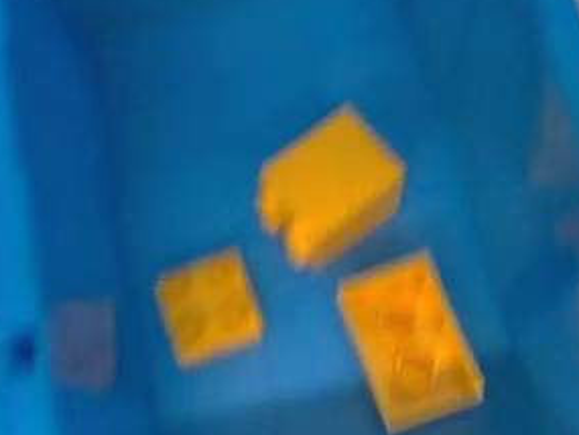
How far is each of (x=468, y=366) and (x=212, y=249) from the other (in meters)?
0.103

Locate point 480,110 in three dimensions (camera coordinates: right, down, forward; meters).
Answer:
(0.060, -0.033, 0.263)

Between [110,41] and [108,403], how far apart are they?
0.171m

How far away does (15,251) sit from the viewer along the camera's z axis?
188 mm

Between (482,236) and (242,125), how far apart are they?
0.101 m

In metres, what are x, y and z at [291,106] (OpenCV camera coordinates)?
(0.000, -0.043, 0.319)

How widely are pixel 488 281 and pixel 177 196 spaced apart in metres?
0.120

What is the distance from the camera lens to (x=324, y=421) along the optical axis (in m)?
0.275

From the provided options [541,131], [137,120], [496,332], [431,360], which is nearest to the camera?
[541,131]

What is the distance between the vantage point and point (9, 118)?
0.201 meters

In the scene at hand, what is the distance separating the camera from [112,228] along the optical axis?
0.286 metres

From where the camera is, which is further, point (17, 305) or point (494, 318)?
point (494, 318)

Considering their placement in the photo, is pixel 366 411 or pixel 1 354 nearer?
pixel 1 354

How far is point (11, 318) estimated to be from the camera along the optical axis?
0.599ft

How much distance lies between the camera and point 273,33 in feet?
1.084

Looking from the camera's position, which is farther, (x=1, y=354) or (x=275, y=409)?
(x=275, y=409)

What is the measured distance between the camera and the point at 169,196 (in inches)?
12.17

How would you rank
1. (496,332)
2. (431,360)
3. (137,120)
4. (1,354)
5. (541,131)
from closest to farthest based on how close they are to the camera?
(1,354) < (541,131) < (431,360) < (496,332) < (137,120)

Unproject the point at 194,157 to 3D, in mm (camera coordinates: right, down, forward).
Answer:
(-38, -23, 314)

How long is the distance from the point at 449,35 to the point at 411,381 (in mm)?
116

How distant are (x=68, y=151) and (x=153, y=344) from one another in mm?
81

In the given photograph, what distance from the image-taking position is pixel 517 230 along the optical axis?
0.252m

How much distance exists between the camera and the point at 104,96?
0.325 metres
